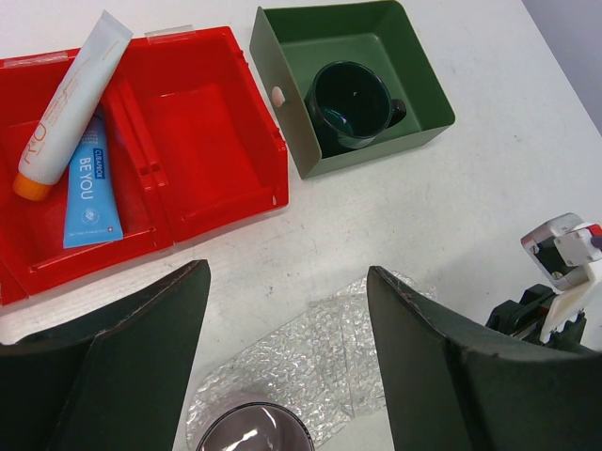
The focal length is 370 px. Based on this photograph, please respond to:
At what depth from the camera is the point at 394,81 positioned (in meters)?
0.50

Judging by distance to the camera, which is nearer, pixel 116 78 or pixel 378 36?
pixel 116 78

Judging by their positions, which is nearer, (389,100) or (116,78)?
(116,78)

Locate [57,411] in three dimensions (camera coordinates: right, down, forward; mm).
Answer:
(-40, 30, 61)

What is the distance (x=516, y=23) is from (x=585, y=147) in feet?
0.78

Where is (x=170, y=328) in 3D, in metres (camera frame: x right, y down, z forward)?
(-0.038, 0.029, 0.108)

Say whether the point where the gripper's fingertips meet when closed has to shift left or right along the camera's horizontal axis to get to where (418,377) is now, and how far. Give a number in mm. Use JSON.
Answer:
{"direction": "right", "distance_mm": 32}

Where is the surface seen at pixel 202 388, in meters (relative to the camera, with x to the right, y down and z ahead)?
(-0.089, 0.147, 0.340)

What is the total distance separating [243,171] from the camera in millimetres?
406

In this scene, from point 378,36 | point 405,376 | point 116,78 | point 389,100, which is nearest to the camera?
point 405,376

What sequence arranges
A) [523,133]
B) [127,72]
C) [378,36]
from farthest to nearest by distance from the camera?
[523,133], [378,36], [127,72]

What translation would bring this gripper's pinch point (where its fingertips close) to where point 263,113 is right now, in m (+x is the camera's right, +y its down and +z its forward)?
(-0.028, -0.126, 0.196)

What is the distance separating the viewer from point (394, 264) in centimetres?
43.4

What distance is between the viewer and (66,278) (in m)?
0.30

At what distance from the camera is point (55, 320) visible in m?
0.32

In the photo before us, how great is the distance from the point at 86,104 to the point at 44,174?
7.2 cm

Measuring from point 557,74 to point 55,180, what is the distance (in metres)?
0.76

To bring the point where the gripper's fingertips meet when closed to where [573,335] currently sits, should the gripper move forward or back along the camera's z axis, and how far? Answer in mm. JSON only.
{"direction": "forward", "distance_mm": 102}

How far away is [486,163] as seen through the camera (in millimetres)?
519

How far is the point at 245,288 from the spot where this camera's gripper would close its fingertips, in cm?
23.6

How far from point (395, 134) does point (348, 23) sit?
0.16 meters

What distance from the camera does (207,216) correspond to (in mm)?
344

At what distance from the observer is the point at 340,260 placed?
0.41 m

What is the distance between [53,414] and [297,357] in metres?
0.33

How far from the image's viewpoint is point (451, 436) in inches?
2.74

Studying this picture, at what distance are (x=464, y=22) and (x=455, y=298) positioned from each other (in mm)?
444

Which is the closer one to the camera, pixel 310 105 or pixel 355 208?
pixel 310 105
